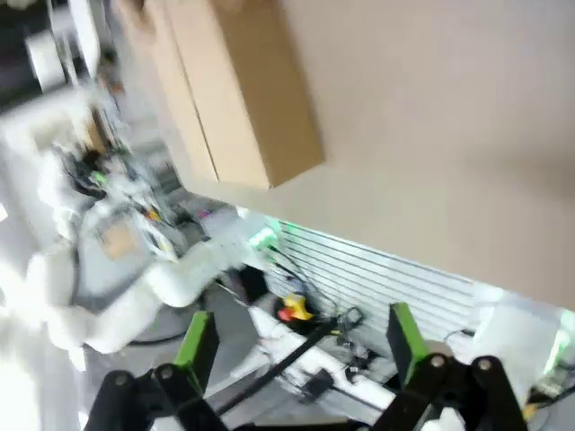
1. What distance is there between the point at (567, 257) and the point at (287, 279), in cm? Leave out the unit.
89.4
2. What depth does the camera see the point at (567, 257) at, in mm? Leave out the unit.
232
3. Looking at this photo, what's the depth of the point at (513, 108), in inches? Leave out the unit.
8.7
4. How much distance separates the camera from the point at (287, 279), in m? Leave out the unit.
1.067
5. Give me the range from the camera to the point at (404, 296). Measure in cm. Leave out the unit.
66.7
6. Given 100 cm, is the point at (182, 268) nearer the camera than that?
Yes.
